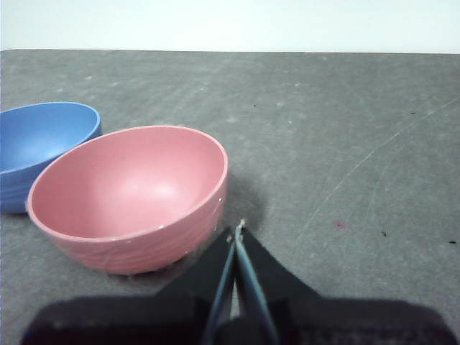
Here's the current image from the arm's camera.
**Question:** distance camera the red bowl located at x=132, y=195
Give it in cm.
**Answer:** The camera sees the red bowl located at x=132, y=195 at a depth of 31.7 cm.

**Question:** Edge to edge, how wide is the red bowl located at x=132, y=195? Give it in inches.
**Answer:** The real-world width of the red bowl located at x=132, y=195 is close to 5.2 in.

